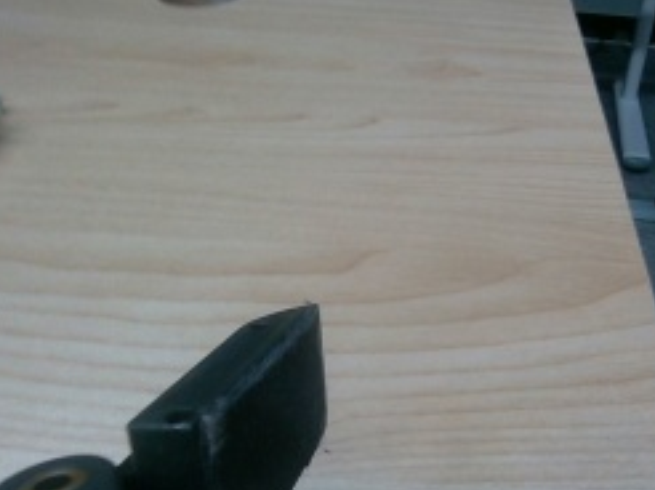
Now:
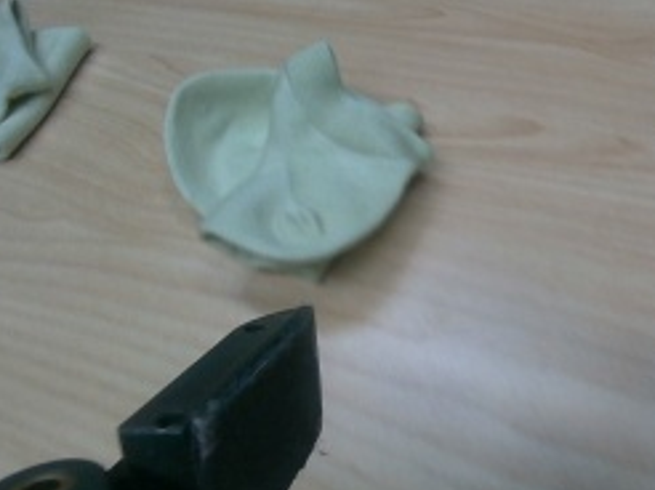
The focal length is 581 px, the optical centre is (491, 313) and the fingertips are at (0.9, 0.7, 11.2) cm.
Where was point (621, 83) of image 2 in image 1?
[194, 79]
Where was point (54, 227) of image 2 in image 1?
out of view
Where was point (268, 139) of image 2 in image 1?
out of view
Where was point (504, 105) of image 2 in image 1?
[88, 94]
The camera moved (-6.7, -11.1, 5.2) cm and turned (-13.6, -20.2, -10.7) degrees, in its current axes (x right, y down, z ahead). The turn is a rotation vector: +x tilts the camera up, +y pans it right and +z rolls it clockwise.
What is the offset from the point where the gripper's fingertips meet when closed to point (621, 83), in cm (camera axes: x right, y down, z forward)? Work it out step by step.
Match in image 1: (194, 79)
Lens distortion: small
Corrected for the turn = (194, 79) rotated by (13.6, 20.2, 10.7) degrees = (459, -103)
Parallax in y = -103 - 83 = -186 px
Pixels from centre = -103 - 313 = -416 px
Depth = (focal length · move down - pixels from centre · move ahead) / parallax = (581 · (-11.1) - (-416) · 5.2) / (-186) = (-6449.1 - (-2163.2)) / (-186) = -4285.9 / (-186) = 23.0 cm
Right of the camera = (x - centre x) · depth / focal length = (621 - 491) · 23.0 / 581 = 5.1 cm
Down from the camera = (y - centre y) · depth / focal length = (83 - 313) · 23.0 / 581 = -9.1 cm
Offset = (right, down, depth) - fingertips = (5.1, -9.1, 23.0) - (0.9, 0.7, 11.2) = (4.2, -9.8, 11.8) cm
Between the fingers? no
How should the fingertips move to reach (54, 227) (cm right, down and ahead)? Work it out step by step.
Match in image 1: out of view, so can't triangulate
Depth ≈ 21.1 cm
Right of the camera ≈ -16.1 cm
Down from the camera ≈ -3.2 cm
Offset = (right, down, depth) - fingertips = (-16.1, -3.2, 21.1) - (0.9, 0.7, 11.2) = (-17.0, -3.9, 9.9) cm
Between the fingers? no
